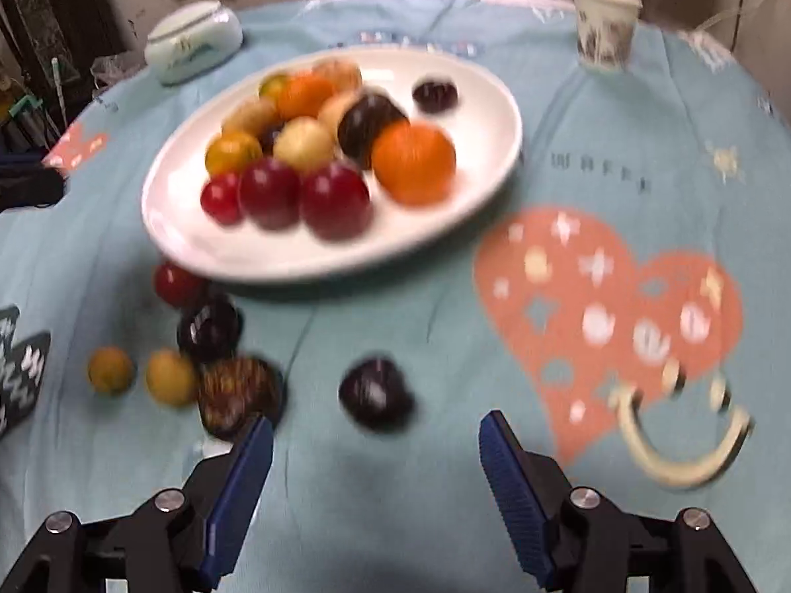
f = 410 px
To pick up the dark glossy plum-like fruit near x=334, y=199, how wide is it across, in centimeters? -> 3.6 cm.
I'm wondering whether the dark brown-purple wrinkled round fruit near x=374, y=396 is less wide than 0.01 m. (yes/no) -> No.
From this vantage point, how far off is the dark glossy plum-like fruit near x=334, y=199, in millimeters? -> 192 mm.
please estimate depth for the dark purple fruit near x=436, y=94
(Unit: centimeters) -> 25.6 cm.
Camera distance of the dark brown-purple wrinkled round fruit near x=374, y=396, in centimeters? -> 15.6 cm.
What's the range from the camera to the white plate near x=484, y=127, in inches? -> 9.4 in.
